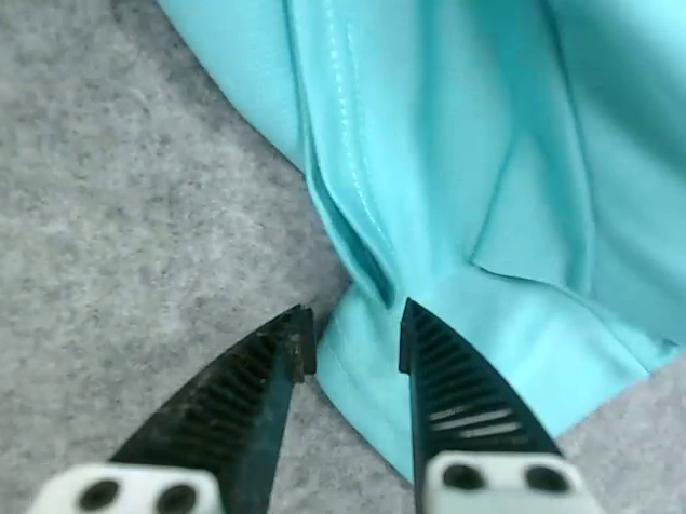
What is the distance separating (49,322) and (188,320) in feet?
0.12

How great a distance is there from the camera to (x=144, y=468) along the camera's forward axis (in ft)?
0.25

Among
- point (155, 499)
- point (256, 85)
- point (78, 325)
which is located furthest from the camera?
point (78, 325)

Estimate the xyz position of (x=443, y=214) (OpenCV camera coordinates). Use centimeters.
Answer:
(2.9, -1.2, 14.2)

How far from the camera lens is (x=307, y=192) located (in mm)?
142

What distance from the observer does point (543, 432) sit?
8.5cm

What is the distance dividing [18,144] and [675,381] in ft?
0.91

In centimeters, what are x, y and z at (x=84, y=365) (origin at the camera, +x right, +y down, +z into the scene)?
(-7.5, 3.2, 14.4)

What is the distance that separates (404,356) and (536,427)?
37mm

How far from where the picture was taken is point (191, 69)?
121 millimetres

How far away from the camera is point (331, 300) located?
159mm

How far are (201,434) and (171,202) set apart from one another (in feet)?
0.22

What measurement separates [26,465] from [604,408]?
0.752ft

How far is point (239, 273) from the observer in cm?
14.6

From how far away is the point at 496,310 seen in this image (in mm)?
155

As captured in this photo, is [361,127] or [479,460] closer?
[479,460]

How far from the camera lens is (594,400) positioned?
181 millimetres

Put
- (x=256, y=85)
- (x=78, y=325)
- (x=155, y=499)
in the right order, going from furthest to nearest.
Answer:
(x=78, y=325)
(x=256, y=85)
(x=155, y=499)

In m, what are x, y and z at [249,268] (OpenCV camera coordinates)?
(-0.028, 0.003, 0.146)

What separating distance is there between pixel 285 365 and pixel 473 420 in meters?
0.04

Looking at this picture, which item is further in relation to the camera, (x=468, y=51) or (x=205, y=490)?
(x=468, y=51)

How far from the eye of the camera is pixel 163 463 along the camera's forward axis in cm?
7.9
